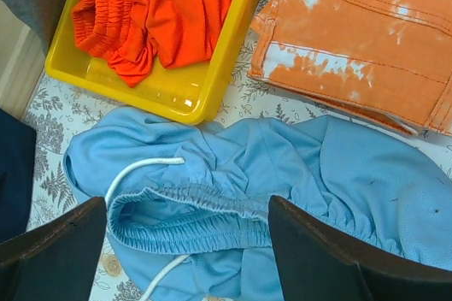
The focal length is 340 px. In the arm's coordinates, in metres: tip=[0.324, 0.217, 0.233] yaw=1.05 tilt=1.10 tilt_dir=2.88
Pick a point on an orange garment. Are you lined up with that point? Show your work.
Orange garment: pixel (149, 2)
Going straight down, the gripper lands at: (278, 209)
Gap right in the picture ≈ -0.121 m
Gap up in the picture ≈ 0.223 m
Picture right, in the arm's axes = (cos(yaw), sin(yaw)) = (cos(1.05), sin(1.05)) = (0.498, 0.867)
Picture up, in the arm's axes = (-sin(yaw), cos(yaw)) = (-0.867, 0.498)
Move = gap right × picture right + gap up × picture up = -0.121 × (0.498, 0.867) + 0.223 × (-0.867, 0.498) = (-0.254, 0.006) m
Goal = tip + move = (0.324, 0.217) + (-0.254, 0.006) = (0.070, 0.223) m
Length of the move = √((-0.254)² + 0.006²) = 0.254 m
Lined up (within 0.02 m)? 0.254 ≥ 0.02, so no
